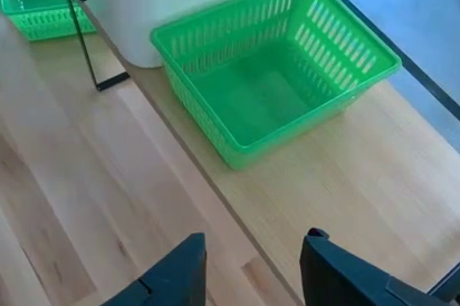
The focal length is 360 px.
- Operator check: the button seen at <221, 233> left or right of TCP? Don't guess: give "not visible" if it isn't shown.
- not visible
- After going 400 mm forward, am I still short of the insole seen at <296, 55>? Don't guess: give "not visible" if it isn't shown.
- not visible
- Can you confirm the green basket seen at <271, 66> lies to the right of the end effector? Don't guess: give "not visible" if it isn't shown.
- yes
